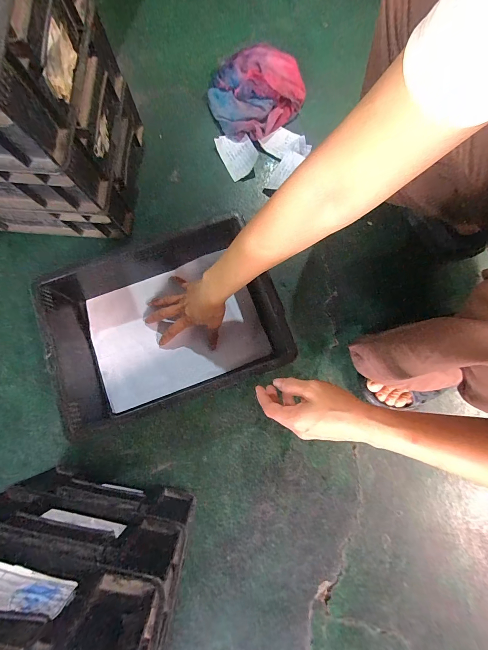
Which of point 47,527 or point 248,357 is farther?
point 248,357

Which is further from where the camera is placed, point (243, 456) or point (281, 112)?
point (281, 112)

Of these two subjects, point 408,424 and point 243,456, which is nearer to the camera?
point 408,424

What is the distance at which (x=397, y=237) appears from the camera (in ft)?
1.706

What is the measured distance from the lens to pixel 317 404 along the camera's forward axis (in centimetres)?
32.1

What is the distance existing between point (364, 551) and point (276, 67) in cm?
88.5

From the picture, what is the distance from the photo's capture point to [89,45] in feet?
1.207

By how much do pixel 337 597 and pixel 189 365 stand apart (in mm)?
418

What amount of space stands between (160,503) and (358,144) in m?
0.538

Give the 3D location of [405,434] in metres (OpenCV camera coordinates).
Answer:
(0.149, 0.101, 0.287)

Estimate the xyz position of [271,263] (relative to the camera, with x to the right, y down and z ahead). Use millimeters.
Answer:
(34, -77, 371)

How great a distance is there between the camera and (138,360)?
1.732ft

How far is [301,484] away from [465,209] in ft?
1.698

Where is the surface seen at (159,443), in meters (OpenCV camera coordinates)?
(-0.143, 0.199, 0.510)

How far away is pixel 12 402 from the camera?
514 mm

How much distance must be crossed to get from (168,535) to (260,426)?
0.673 feet

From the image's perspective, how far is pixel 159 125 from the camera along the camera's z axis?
1.950 ft

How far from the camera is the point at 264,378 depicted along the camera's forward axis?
0.530 meters

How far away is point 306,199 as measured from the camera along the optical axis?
0.954ft

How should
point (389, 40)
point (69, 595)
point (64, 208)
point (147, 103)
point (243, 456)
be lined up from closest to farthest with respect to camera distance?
point (69, 595) → point (389, 40) → point (64, 208) → point (243, 456) → point (147, 103)

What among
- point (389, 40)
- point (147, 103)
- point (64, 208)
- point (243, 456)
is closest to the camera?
point (389, 40)

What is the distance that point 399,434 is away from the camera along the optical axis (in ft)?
0.953

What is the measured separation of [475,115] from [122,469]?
592 millimetres
